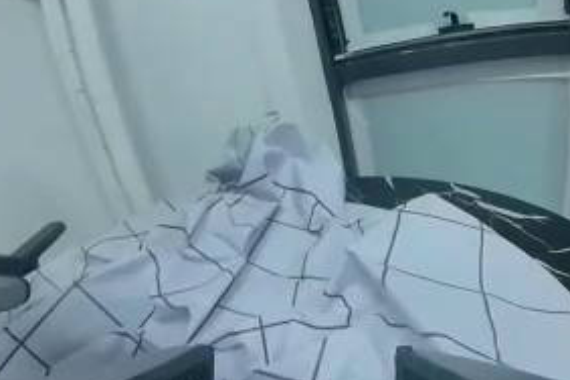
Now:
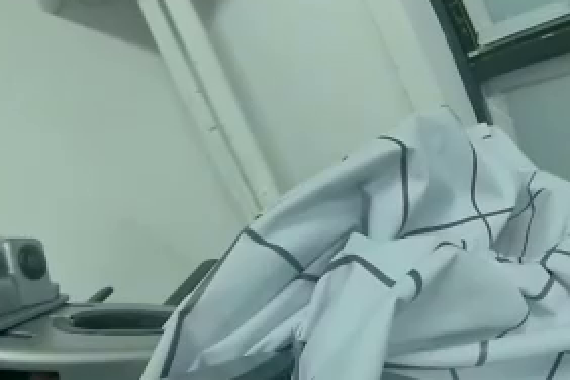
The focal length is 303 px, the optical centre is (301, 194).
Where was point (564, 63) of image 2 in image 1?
[420, 79]
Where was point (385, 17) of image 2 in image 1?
[257, 9]
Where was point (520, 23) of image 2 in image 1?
[388, 36]
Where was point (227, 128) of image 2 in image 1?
[93, 94]
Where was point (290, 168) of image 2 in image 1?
[152, 144]
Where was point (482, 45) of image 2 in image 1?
[348, 51]
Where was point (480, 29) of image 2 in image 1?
[350, 36]
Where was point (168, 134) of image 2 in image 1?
[36, 93]
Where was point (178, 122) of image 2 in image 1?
[49, 82]
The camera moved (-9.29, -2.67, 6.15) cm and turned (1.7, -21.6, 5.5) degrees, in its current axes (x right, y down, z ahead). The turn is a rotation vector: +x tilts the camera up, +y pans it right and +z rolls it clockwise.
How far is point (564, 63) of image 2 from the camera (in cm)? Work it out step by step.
Match in image 1: (420, 79)
Lens distortion: too large to triangulate
Depth ≈ 71.0 cm
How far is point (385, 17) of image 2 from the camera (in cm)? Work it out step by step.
Match in image 1: (257, 9)
Lens distortion: too large to triangulate
Depth ≈ 71.8 cm
